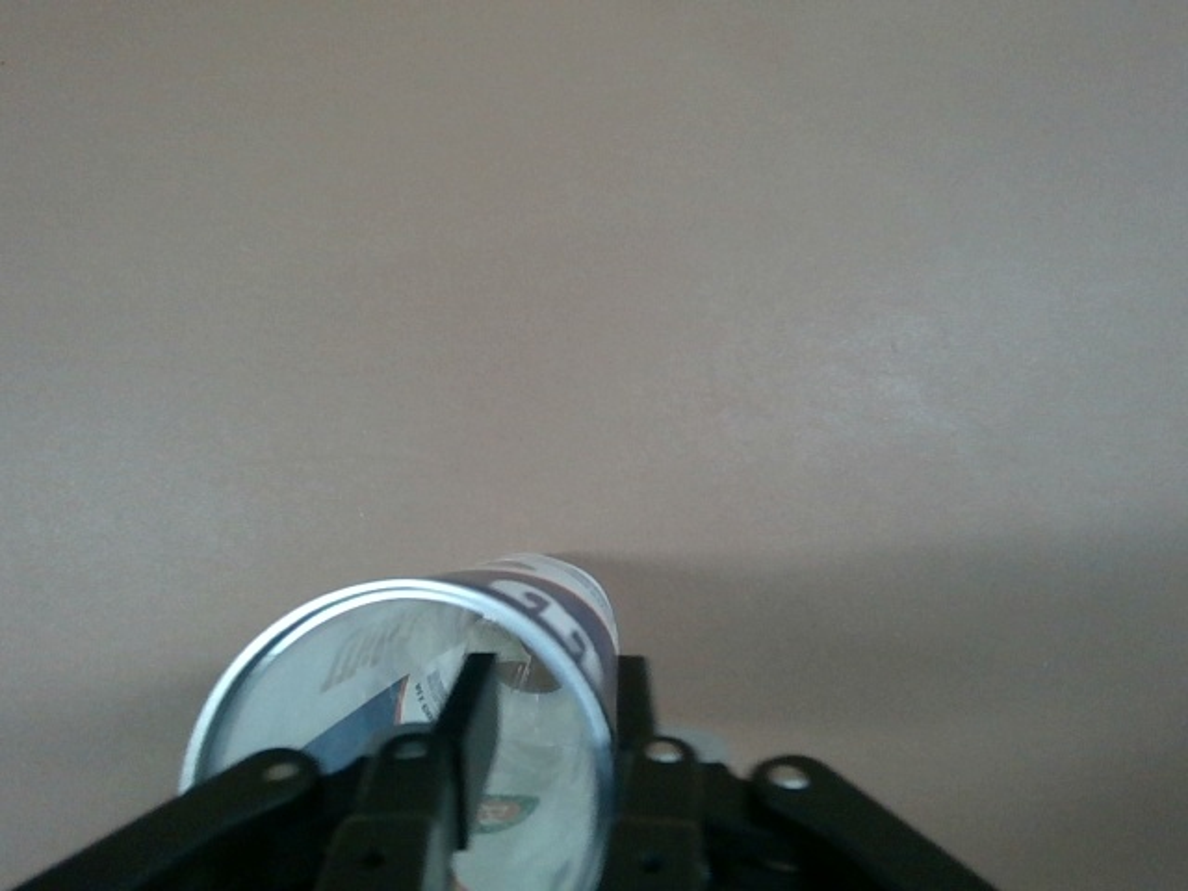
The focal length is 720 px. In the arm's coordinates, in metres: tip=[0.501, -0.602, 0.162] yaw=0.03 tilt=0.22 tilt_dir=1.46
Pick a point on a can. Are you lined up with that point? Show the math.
Can: at (361, 663)
Spot straight below the gripper: (562, 674)
Gap right in the image ≈ -0.049 m
Gap up in the image ≈ 0.012 m
Image right, in the arm's axes = (cos(yaw), sin(yaw)) = (cos(0.03), sin(0.03)) = (1.000, 0.030)
Image up, in the arm's axes = (-sin(yaw), cos(yaw)) = (-0.030, 1.000)
Move = gap right * image right + gap up * image up = -0.049 * (1.000, 0.030) + 0.012 * (-0.030, 1.000) = (-0.049, 0.011) m
Target = tip + move = (0.501, -0.602) + (-0.049, 0.011) = (0.452, -0.591) m
Length of the move = sqrt((-0.049)^2 + 0.011^2) = 0.050 m
Lined up (within 0.02 m)? 0.050 >= 0.02, so no
